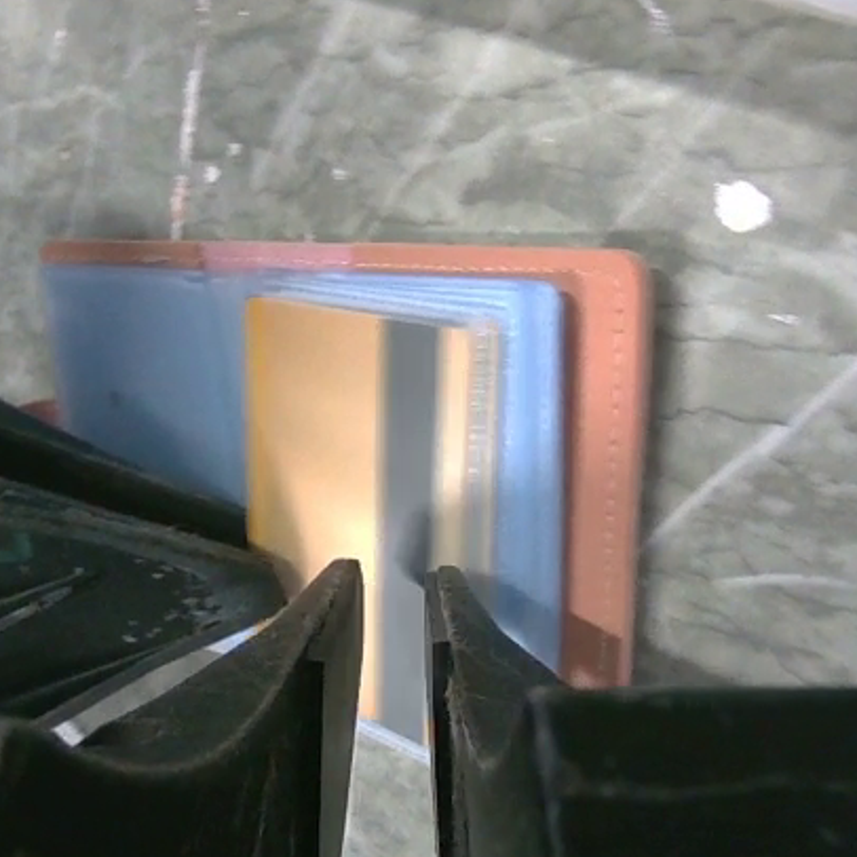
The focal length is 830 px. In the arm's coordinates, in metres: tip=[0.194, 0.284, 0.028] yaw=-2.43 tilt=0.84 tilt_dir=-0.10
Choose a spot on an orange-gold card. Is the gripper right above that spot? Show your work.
Orange-gold card: pixel (315, 442)
Where the gripper would land: (427, 561)
Offset right in the picture ≈ -0.027 m
Offset up in the picture ≈ 0.019 m
Picture right, in the arm's axes = (cos(yaw), sin(yaw)) = (cos(-2.43), sin(-2.43)) = (-0.757, -0.653)
Picture up, in the arm's axes = (-sin(yaw), cos(yaw)) = (0.653, -0.757)
Move = offset right * picture right + offset up * picture up = -0.027 * (-0.757, -0.653) + 0.019 * (0.653, -0.757) = (0.033, 0.003) m
Goal = tip + move = (0.194, 0.284) + (0.033, 0.003) = (0.227, 0.287) m
Length of the move = sqrt(0.033^2 + 0.003^2) = 0.033 m
Lined up (within 0.02 m)? 0.033 >= 0.02, so no
